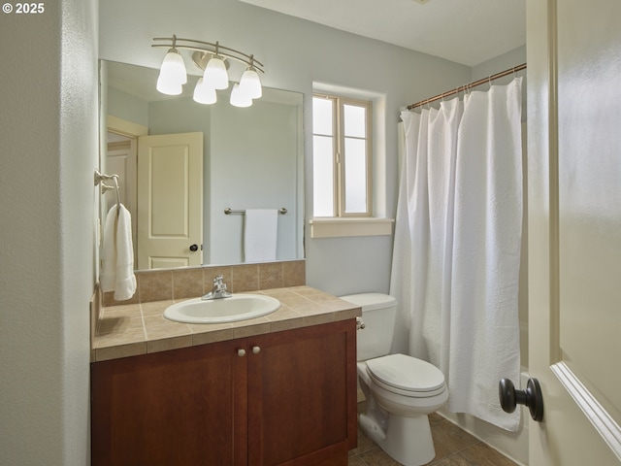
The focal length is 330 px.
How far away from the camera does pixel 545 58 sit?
0.56 metres

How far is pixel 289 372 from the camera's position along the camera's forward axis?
1.44 meters

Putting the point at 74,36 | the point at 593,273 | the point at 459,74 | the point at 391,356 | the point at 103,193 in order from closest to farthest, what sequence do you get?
1. the point at 593,273
2. the point at 74,36
3. the point at 103,193
4. the point at 391,356
5. the point at 459,74

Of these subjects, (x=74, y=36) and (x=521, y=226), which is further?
(x=521, y=226)

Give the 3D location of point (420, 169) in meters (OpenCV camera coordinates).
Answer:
(0.75, -0.43, 2.25)

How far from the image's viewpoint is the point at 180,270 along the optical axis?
177 cm

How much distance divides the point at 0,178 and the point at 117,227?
825mm

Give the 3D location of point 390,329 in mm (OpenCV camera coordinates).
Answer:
(509, 613, 2105)

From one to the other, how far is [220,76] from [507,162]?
1610 mm

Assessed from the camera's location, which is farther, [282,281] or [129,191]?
[282,281]

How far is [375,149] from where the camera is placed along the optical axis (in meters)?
2.48

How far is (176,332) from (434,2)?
221cm

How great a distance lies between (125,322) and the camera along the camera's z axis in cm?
137

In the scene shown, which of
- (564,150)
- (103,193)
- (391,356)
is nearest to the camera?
(564,150)

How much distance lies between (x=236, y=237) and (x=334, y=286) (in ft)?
2.45

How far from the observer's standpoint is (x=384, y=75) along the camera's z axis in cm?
239

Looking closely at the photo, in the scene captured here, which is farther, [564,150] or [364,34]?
[364,34]

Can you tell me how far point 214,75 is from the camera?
5.70 ft

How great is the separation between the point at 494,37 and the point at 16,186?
2.81m

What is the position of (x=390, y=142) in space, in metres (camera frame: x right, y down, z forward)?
(0.59, -0.67, 2.44)

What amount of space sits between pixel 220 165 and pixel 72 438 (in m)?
1.44

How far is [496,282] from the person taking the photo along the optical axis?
1.81m

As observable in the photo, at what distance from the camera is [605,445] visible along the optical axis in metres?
0.37
